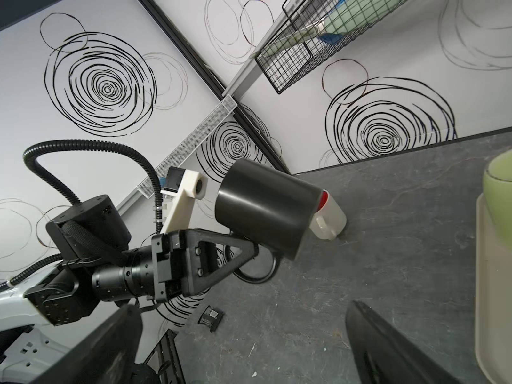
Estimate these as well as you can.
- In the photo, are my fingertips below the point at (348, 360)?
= no
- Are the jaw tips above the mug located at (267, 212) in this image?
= no
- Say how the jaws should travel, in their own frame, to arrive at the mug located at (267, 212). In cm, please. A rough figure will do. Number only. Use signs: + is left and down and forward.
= -2, 3, 12
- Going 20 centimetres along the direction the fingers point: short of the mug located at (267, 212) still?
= no
